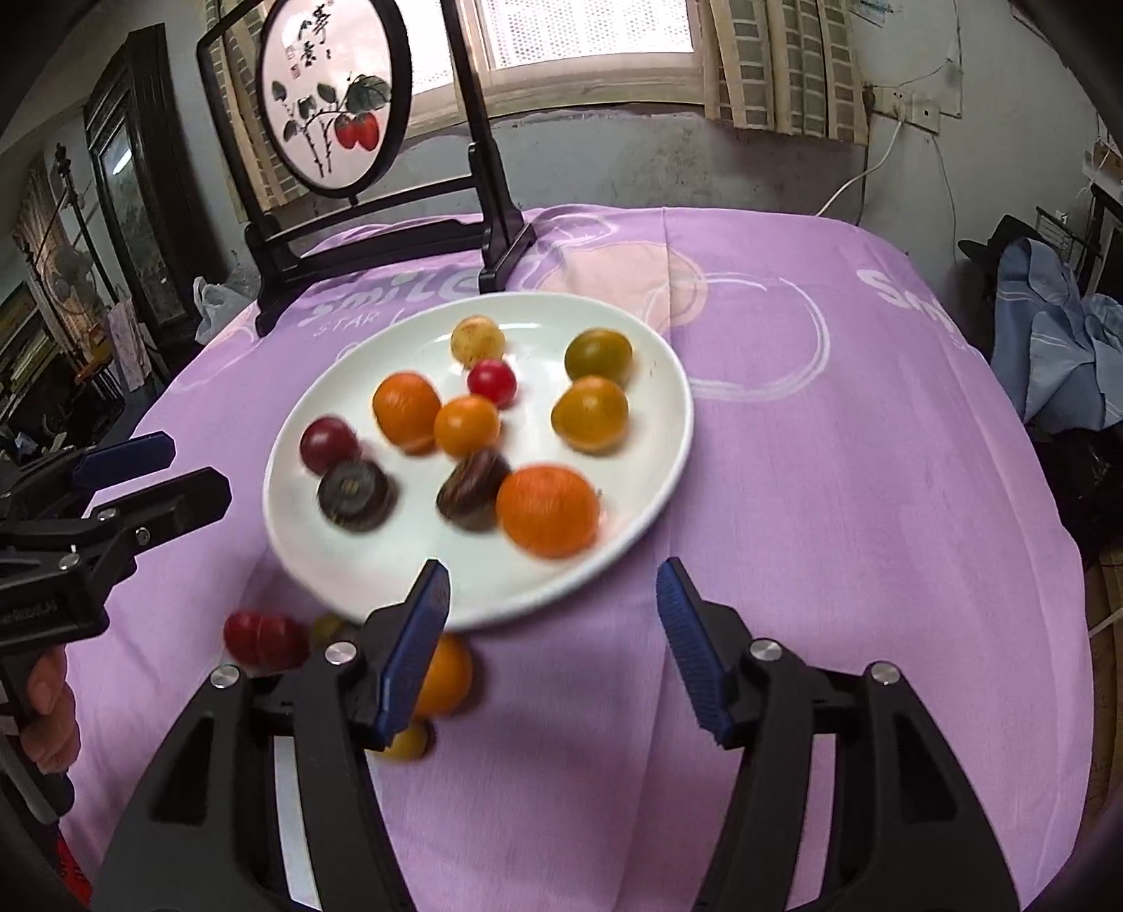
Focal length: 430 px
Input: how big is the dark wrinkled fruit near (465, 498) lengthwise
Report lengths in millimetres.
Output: 38mm
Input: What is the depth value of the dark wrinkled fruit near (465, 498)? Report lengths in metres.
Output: 0.188m
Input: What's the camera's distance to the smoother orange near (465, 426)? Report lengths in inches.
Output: 8.7in
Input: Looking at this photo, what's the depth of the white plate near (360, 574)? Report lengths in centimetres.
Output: 19.7cm
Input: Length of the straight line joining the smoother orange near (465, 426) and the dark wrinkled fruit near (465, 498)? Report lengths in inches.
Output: 1.9in
